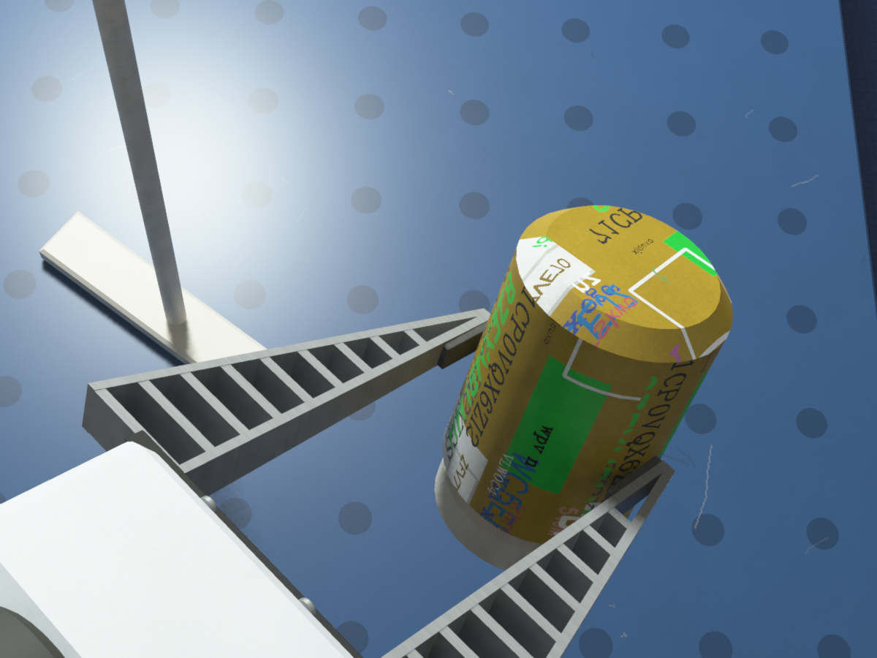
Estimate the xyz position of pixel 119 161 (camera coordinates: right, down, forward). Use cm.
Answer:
(-17.4, -9.1, 77.2)

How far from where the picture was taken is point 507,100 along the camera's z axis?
809mm

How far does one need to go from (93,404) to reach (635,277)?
0.142 m

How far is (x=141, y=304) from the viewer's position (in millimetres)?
728

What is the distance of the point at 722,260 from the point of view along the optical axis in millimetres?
781

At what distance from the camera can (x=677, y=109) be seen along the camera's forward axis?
0.817 m

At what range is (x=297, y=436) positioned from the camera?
37.0 centimetres

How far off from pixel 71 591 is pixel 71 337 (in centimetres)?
45.9

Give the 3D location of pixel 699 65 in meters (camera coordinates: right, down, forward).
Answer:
(0.153, -0.155, 0.830)

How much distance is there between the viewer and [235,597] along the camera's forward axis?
0.298 m

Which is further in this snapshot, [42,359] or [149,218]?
[42,359]

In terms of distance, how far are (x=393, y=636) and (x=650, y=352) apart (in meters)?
0.368

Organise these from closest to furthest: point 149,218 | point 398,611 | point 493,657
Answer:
point 493,657 → point 149,218 → point 398,611

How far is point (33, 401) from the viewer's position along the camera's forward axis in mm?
715

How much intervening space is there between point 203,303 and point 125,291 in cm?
4.1

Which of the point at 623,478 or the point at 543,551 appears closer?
the point at 543,551

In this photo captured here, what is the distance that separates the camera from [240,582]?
0.301 meters
